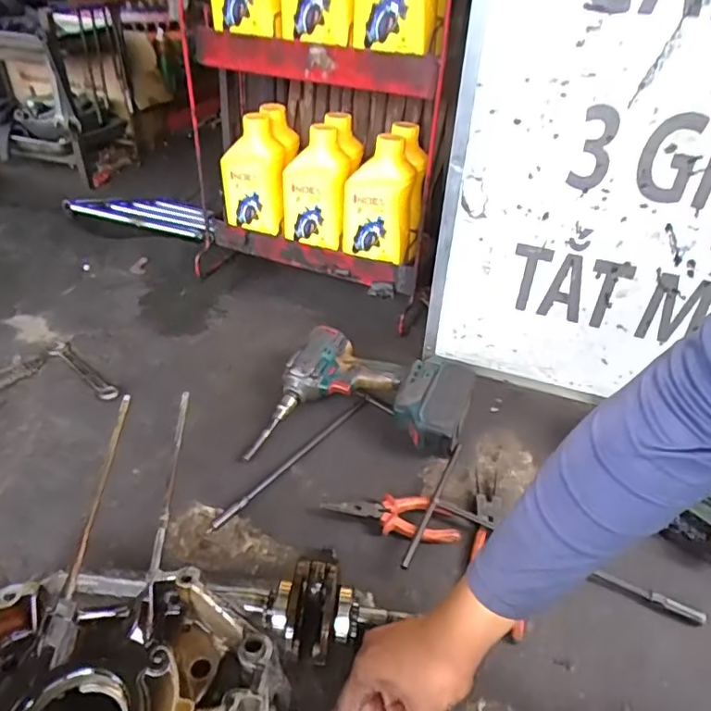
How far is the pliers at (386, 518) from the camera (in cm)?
65.8
